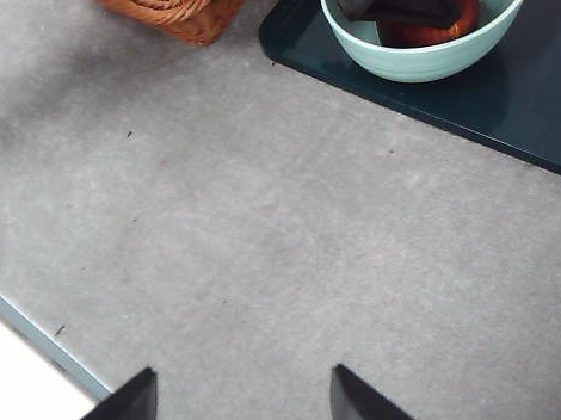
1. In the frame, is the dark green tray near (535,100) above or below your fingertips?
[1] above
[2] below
[1]
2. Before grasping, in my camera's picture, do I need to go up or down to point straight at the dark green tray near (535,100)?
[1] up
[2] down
[1]
